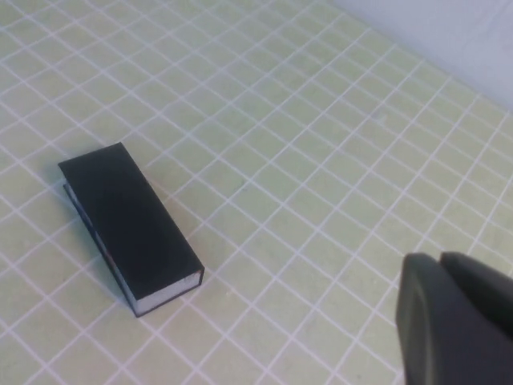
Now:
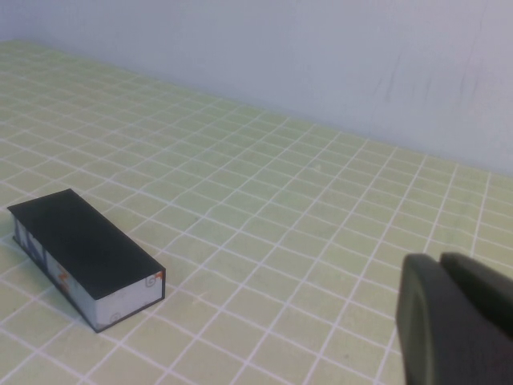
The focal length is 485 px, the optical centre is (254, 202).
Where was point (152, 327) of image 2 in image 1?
[187, 318]
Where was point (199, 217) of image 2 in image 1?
[245, 180]
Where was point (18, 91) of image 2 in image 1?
out of view
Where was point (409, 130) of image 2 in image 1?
[498, 82]
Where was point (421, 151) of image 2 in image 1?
[503, 109]
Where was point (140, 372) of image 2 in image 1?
[172, 368]
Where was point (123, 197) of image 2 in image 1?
[172, 141]
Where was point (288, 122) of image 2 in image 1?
[365, 38]
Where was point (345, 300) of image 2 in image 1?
[372, 310]
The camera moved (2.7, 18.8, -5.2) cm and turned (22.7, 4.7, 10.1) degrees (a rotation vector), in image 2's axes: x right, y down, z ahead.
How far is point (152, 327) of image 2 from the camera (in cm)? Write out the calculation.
Match in image 1: (187, 318)
Lens distortion: small
Without the rotation = (187, 318) rotated by (-22.7, -4.7, -10.1) degrees = (173, 577)
Disparity in y = 577 - 327 = 250 px
Pixels from centre = 577 - 202 = 375 px
Depth = (focal length · move down - pixels from centre · move ahead) / disparity = (485 · 18.8 - 375 · (-5.2)) / 250 = (9118 - (-1950)) / 250 = 11068 / 250 = 44.3 cm
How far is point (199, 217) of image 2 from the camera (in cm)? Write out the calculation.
Match in image 1: (245, 180)
Lens distortion: small
Without the rotation = (245, 180) rotated by (-22.7, -4.7, -10.1) degrees = (217, 385)
Disparity in y = 385 - 217 = 168 px
Pixels from centre = 385 - 202 = 183 px
Depth = (focal length · move down - pixels from centre · move ahead) / disparity = (485 · 18.8 - 183 · (-5.2)) / 168 = (9118 - (-951.6)) / 168 = 10069.6 / 168 = 59.9 cm
